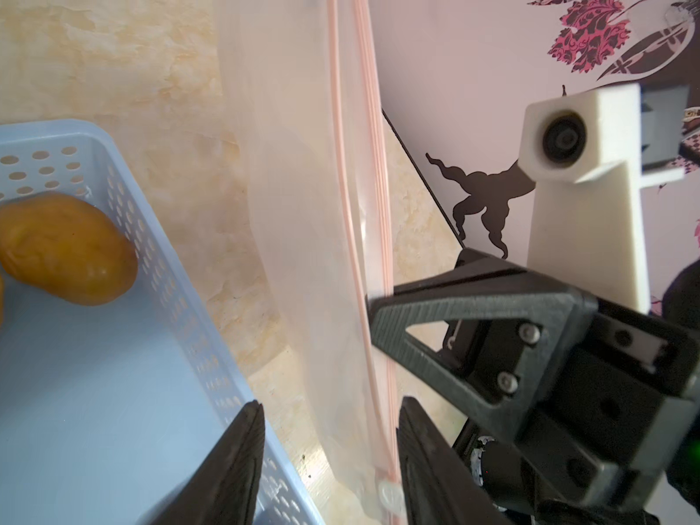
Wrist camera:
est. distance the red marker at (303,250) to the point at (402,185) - not in the image
